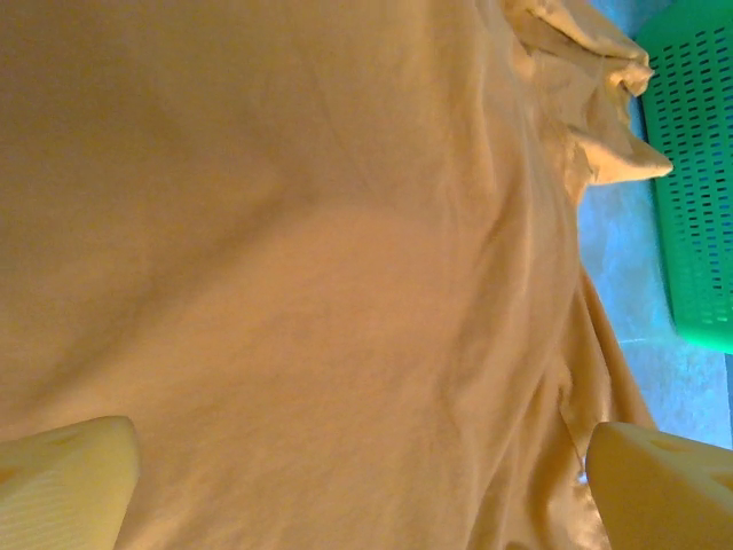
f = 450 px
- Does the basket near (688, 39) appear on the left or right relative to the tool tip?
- The answer is right.
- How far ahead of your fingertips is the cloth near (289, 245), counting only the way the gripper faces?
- 11.1 centimetres.
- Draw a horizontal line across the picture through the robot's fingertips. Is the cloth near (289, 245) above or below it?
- The cloth near (289, 245) appears above the robot's fingertips in the picture.
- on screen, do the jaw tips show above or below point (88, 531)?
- The jaw tips appear above point (88, 531) in the camera image.
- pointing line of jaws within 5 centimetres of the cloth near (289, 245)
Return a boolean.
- True
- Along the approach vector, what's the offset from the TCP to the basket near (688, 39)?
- 33.7 centimetres forward.
